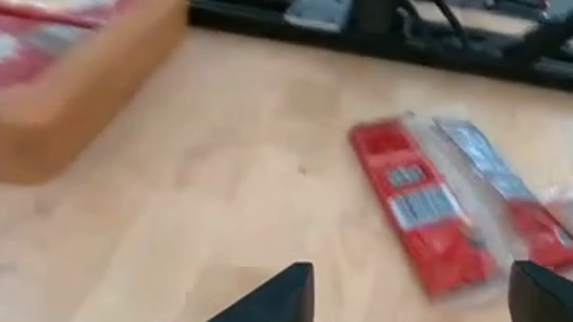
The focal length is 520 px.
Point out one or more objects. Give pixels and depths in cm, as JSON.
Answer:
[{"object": "orange basket", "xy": [27, 118], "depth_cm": 30.1}]

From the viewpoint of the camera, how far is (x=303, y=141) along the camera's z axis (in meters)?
0.38

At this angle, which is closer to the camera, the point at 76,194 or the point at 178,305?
the point at 178,305

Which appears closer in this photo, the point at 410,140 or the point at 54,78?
the point at 54,78

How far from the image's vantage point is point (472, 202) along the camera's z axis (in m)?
0.31

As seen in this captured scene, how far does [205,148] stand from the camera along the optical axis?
1.204 ft

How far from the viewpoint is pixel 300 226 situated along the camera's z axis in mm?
309

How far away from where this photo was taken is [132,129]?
0.38 m

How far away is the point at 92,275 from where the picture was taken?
0.906ft

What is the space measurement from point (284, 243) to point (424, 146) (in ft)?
0.42

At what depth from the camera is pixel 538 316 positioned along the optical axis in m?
0.08

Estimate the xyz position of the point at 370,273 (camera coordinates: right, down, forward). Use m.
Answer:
(0.047, 0.063, 0.281)

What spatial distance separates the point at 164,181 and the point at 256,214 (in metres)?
0.06

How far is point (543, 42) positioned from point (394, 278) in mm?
302

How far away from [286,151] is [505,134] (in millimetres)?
181

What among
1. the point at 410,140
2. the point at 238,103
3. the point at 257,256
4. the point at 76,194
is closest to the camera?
the point at 257,256

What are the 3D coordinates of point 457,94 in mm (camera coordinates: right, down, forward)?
(154, -60, 451)

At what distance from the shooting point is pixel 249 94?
1.408 feet
